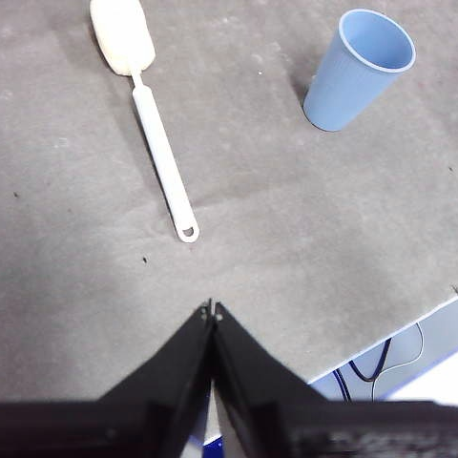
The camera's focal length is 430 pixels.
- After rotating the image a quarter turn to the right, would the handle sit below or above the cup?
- above
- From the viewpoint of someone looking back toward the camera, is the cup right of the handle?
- no
